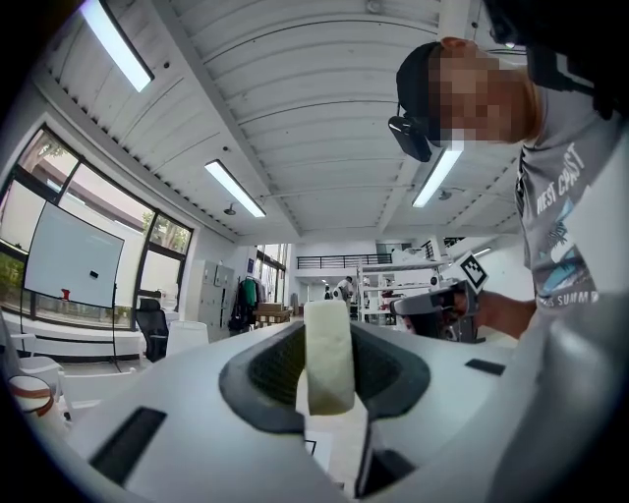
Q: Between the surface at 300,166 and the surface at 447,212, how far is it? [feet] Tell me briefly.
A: ~10.5 feet
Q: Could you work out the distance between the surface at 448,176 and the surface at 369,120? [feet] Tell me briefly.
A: approx 5.1 feet
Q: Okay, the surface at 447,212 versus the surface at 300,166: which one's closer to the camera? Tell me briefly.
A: Should be the surface at 300,166.
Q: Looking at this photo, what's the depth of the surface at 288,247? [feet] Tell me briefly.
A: About 18.6 feet.
